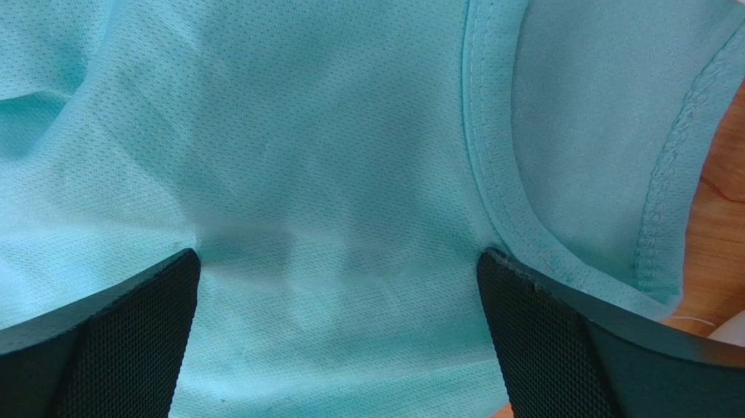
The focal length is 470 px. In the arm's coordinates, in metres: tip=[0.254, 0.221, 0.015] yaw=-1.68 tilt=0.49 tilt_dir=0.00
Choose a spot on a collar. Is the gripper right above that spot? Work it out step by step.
Collar: pixel (495, 161)
Spot straight below the gripper: (340, 256)
Gap right in the image ≈ 0.045 m
Gap up in the image ≈ 0.033 m
Image right, in the arm's axes = (cos(yaw), sin(yaw)) = (cos(-1.68), sin(-1.68)) = (-0.109, -0.994)
Image up, in the arm's axes = (-sin(yaw), cos(yaw)) = (0.994, -0.109)
Move = gap right × image right + gap up × image up = 0.045 × (-0.109, -0.994) + 0.033 × (0.994, -0.109) = (0.028, -0.048) m
Target = tip + move = (0.254, 0.221) + (0.028, -0.048) = (0.282, 0.173) m
Length of the move = √(0.028² + (-0.048)²) = 0.056 m
Lined up (within 0.02 m)? 0.056 ≥ 0.02, so no
